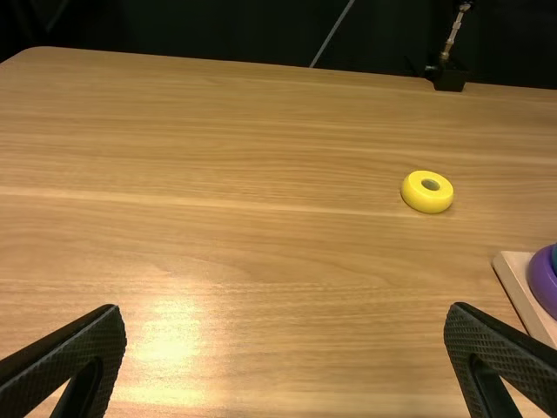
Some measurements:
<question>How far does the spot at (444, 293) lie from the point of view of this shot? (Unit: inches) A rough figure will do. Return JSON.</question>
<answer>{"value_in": 10}</answer>
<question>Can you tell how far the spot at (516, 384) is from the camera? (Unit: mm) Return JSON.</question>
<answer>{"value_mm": 60}</answer>
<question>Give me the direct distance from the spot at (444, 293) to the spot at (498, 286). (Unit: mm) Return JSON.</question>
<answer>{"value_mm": 48}</answer>
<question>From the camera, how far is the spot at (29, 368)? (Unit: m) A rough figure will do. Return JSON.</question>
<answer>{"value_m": 0.06}</answer>
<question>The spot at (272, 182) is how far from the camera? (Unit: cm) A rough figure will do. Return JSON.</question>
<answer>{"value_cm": 34}</answer>
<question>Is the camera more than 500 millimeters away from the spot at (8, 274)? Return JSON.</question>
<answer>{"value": false}</answer>
